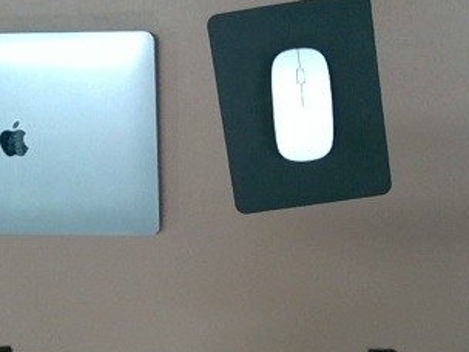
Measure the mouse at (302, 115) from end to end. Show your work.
True span ≈ 11.2 cm
Edges: (302, 48), (302, 161)
Span in pixels = 161 - 48 = 113 px
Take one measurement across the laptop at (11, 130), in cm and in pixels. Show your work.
True span ≈ 21.0 cm
Edges: (10, 34), (14, 233)
Span in pixels = √((14 - 10)² + (233 - 34)²) = 199 px
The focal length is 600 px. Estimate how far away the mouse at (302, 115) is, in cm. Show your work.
Depth = focal length · true span / span in pixels = 600 · 11.2 / 113 = 59.5 cm
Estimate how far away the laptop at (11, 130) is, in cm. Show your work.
Depth = focal length · true span / span in pixels = 600 · 21.0 / 199 = 63.3 cm
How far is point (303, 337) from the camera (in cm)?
65.6
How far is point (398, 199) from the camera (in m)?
0.627
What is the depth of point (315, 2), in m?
0.597
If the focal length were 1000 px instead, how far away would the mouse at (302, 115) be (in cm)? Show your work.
Depth = focal length · true span / span in pixels = 1000 · 11.2 / 113 = 99.1 cm
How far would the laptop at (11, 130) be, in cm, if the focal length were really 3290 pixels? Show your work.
Depth = focal length · true span / span in pixels = 3290 · 21.0 / 199 = 347.2 cm
